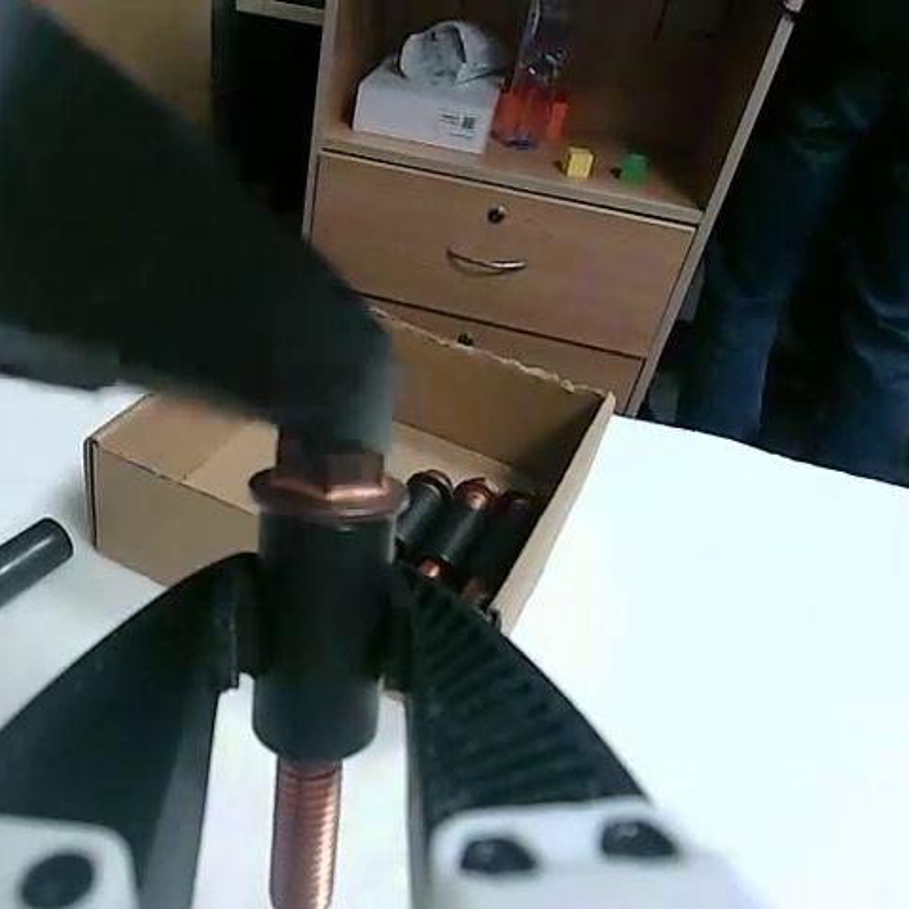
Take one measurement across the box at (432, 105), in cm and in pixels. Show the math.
True span ≈ 18.1 cm
Opposite edges: (359, 92), (491, 117)
Span in the image = √((491 - 359)² + (117 - 92)²) = 134 px
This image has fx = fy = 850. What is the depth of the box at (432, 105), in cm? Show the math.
Depth = focal length × true span / span in the image = 850 × 18.1 / 134 = 114.8 cm
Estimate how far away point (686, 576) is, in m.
0.35
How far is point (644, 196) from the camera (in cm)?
106.4
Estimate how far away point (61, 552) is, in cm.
30.3
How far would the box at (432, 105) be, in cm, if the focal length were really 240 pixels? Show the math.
Depth = focal length × true span / span in the image = 240 × 18.1 / 134 = 32.4 cm
